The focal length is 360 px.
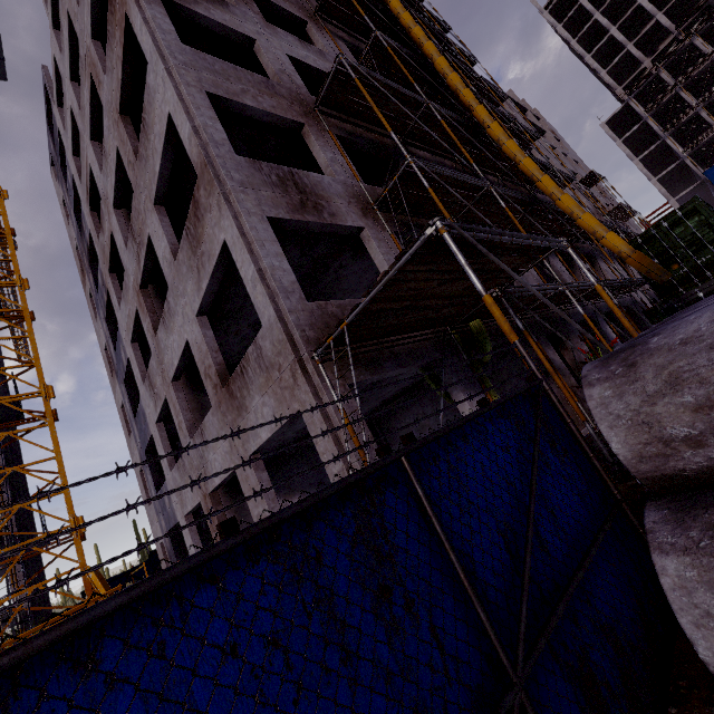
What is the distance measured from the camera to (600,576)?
2391mm

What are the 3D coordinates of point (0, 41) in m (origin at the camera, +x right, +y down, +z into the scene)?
(-22.11, -19.55, 22.14)

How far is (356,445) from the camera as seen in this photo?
556cm

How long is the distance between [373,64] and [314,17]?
4380 millimetres

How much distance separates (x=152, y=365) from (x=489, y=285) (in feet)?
41.5

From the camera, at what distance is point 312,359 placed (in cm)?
624

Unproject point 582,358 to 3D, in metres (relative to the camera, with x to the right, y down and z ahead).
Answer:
(8.26, 0.06, 13.05)

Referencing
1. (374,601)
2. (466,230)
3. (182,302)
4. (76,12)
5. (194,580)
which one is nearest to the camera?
(194,580)

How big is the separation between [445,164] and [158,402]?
15617mm

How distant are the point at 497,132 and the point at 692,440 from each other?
1434 centimetres

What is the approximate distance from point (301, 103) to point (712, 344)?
12314mm

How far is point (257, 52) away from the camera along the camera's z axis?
1166 centimetres

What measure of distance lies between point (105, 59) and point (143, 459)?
16952 millimetres

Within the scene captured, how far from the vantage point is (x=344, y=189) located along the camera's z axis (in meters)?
9.80

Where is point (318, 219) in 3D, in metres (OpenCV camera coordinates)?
(-0.91, -3.26, 8.45)

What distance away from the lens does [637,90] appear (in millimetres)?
51594

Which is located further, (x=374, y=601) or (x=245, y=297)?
(x=245, y=297)

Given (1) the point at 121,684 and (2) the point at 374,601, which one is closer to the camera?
(1) the point at 121,684

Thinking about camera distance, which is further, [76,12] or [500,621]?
[76,12]

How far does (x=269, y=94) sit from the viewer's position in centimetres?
1020

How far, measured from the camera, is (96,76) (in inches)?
511

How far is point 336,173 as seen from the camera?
10.0 meters

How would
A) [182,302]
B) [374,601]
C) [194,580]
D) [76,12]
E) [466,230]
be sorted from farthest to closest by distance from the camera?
[76,12] > [182,302] > [466,230] > [374,601] > [194,580]
